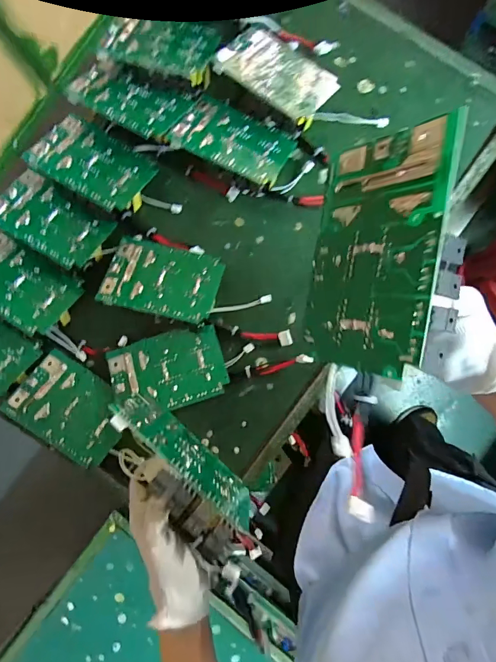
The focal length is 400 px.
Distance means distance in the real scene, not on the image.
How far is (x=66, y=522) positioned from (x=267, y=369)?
1473 millimetres

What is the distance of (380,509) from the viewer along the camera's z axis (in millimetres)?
429

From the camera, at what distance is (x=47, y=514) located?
5.259 feet

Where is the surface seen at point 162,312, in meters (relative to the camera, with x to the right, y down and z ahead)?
(-0.122, -0.026, 0.570)

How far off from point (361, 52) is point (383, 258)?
535 millimetres

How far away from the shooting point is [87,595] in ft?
2.874

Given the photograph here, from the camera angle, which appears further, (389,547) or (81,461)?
(81,461)

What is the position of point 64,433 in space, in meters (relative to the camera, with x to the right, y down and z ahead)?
(-0.264, 0.148, 0.576)

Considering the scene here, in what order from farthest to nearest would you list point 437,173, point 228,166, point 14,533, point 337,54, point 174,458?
point 14,533, point 337,54, point 228,166, point 174,458, point 437,173

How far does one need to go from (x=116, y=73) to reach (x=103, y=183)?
0.599 ft

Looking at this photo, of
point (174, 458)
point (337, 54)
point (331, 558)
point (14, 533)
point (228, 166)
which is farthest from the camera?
point (14, 533)

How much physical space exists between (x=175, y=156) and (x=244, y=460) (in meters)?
0.484

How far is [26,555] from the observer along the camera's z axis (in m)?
1.539

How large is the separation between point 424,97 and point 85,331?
0.642m

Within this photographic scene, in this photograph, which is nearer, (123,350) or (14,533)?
(123,350)

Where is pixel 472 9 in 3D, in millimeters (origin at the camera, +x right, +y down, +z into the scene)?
(571, -820, 1022)

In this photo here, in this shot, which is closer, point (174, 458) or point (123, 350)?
point (174, 458)

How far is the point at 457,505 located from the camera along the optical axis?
40.3cm

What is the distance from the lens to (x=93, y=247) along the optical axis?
0.605 m

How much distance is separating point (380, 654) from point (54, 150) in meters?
0.689

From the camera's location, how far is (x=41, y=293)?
23.63 inches

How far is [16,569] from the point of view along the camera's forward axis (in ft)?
4.959

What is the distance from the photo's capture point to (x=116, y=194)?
1.934 ft
